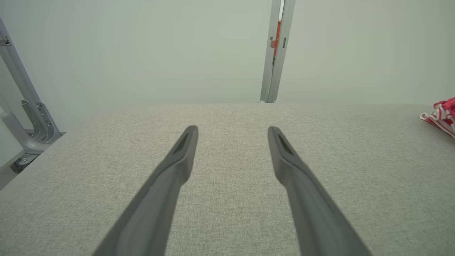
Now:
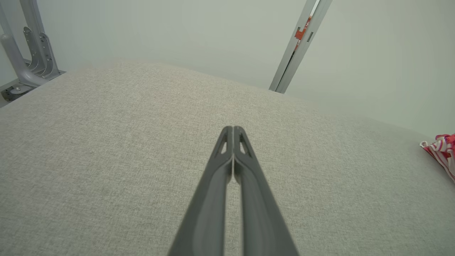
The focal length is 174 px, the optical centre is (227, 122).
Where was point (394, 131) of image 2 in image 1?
[390, 111]
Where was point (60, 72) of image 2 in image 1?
[61, 133]
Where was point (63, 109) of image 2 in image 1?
[60, 174]
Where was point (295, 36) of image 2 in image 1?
[270, 46]
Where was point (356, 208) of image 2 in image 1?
[362, 204]
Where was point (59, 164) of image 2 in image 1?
[61, 230]
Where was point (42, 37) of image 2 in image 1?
[39, 106]
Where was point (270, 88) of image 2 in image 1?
[261, 100]
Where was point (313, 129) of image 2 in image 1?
[304, 132]
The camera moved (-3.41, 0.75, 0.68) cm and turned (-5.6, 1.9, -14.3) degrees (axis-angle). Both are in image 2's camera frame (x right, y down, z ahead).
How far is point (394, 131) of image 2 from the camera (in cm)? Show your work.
Match in image 1: (390, 111)
Lens distortion: too large to triangulate
Estimated depth ≈ 45.2 cm
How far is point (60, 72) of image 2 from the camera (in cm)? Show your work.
Match in image 1: (61, 133)
Lens distortion: too large to triangulate
Estimated depth ≈ 77.7 cm
